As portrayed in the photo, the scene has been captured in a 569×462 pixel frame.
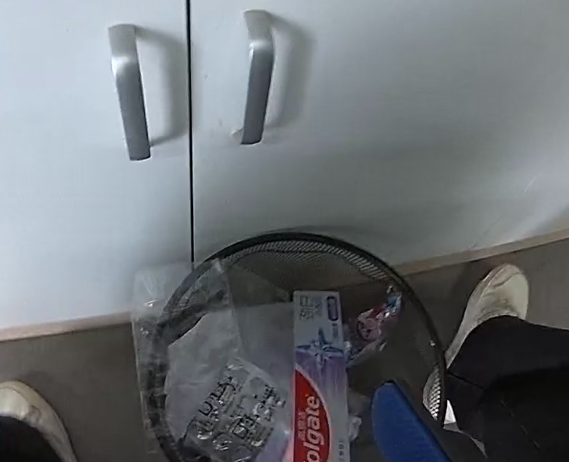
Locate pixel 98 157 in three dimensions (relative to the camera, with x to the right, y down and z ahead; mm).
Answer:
(-113, -46, 270)

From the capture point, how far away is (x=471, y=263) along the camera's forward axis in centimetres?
70.2

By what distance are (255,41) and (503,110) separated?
0.775 ft

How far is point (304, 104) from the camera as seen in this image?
0.932ft

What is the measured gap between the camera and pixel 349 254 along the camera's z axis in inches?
16.14

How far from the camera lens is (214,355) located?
0.327m

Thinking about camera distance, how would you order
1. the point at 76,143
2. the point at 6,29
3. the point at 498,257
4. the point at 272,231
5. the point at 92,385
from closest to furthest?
the point at 6,29 → the point at 76,143 → the point at 272,231 → the point at 92,385 → the point at 498,257

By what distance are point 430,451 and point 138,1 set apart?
0.202 metres

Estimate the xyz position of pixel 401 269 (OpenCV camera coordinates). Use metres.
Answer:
(0.164, 0.051, 0.640)

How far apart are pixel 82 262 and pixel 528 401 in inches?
17.34

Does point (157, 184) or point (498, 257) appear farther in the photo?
point (498, 257)

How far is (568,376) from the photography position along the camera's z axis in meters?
0.351

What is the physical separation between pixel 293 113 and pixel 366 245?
25.3 centimetres

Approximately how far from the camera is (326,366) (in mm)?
378

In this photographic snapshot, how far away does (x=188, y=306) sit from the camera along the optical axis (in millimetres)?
338

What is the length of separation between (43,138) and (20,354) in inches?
16.03

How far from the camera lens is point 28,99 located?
0.694 ft

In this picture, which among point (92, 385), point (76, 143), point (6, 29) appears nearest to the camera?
point (6, 29)

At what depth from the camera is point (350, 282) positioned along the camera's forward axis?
44.0 centimetres

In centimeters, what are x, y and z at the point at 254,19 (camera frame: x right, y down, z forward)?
(-1.0, -10.2, 21.1)

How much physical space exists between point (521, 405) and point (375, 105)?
0.322 metres

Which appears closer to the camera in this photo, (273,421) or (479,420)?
(273,421)

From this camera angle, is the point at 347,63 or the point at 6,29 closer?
the point at 6,29
